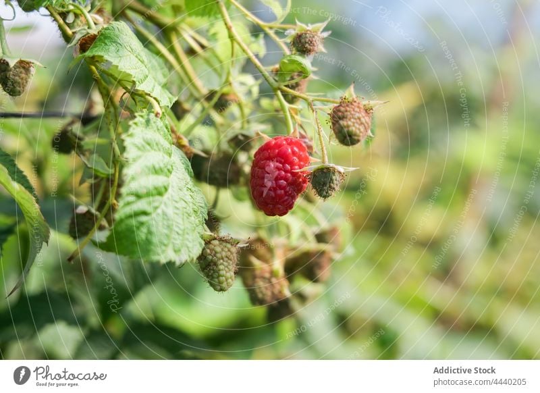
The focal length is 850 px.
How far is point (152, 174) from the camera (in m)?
0.238
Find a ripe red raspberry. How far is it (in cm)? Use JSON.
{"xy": [279, 175], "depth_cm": 26.8}
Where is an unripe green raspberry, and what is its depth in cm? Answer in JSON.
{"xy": [219, 262], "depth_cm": 26.5}
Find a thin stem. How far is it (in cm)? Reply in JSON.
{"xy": [99, 217], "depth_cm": 28.7}
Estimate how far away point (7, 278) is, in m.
0.360
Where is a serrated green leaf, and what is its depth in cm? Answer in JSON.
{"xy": [157, 198], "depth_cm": 23.6}
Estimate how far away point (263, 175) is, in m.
0.271
